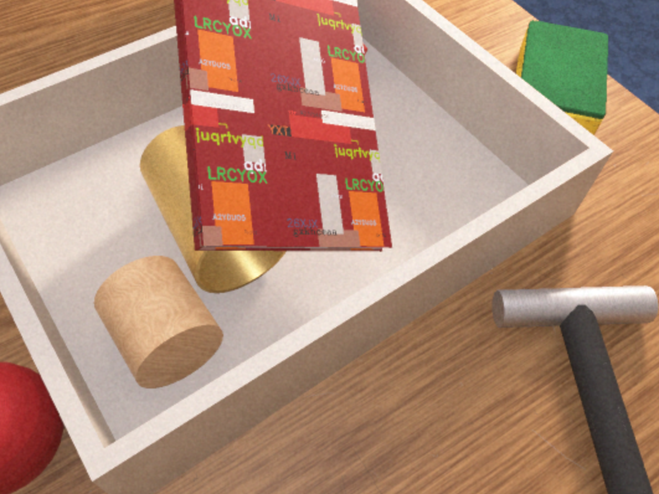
Question: What distance is the hammer near <600, 392> from the camera at, in cm? Round it.
Answer: 39 centimeters

Question: Depth estimate for the sponge near <567, 70>, please. Report lengths in cm. Round it.
Answer: 55 centimeters

Question: The cylinder near <156, 320> or point <94, 148>, farther from camera?
Answer: point <94, 148>

Question: Measure the straight-line distance from point <94, 148> to the hammer near <600, 392>. Report lengths in cm. Round it.
Answer: 44 centimeters

Question: What is the depth value of point <88, 145>, in cm? Round it.
Answer: 52 centimeters

Question: Distance of point <379, 411> from camera < 90 centimeters? Reply YES or NO.
Answer: YES

